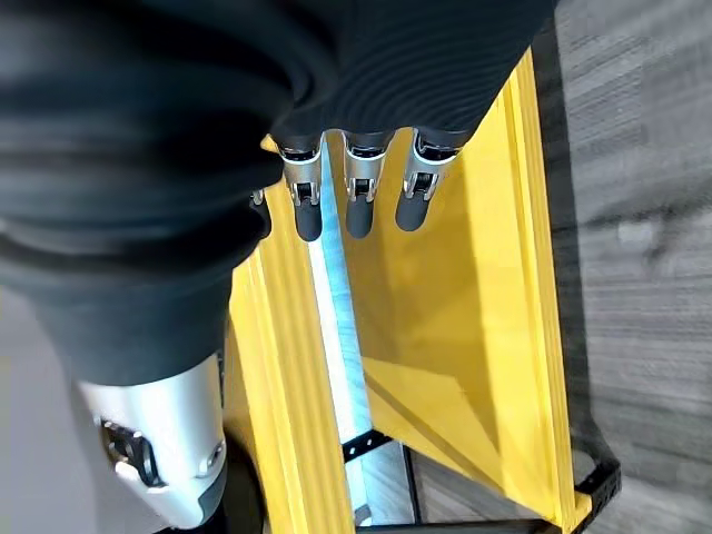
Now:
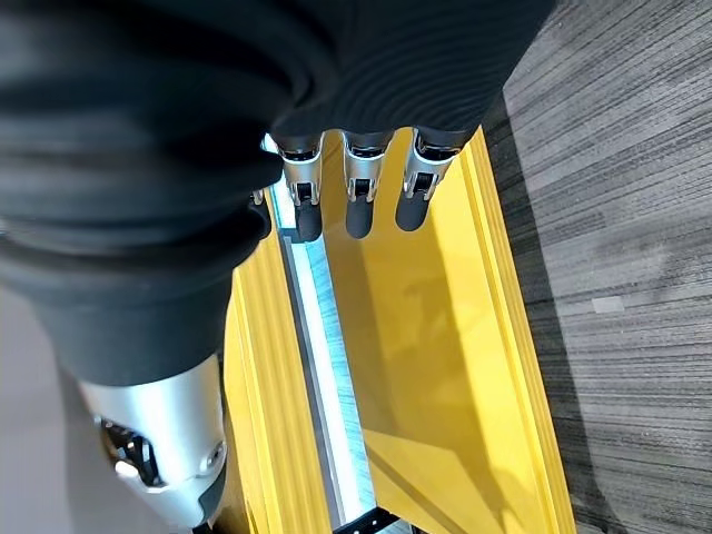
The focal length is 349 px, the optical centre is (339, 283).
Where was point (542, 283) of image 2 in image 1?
[567, 209]
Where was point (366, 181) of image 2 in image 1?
on the gripper
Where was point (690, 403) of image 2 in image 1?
[703, 336]
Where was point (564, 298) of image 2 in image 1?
[588, 226]
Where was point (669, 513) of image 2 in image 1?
[661, 443]
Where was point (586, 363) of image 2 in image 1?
[601, 295]
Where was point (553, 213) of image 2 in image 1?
[590, 126]
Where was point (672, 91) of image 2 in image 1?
out of view
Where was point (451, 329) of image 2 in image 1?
[464, 256]
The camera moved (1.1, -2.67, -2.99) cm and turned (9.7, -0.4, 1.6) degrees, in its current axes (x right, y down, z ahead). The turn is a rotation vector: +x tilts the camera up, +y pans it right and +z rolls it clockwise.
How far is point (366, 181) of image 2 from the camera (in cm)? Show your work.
In image 1: it moves with the camera, so can't triangulate
Estimated depth ≈ 15.4 cm
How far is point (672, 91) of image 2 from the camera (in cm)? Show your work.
In image 1: out of view, so can't triangulate
Estimated depth ≈ 38.0 cm
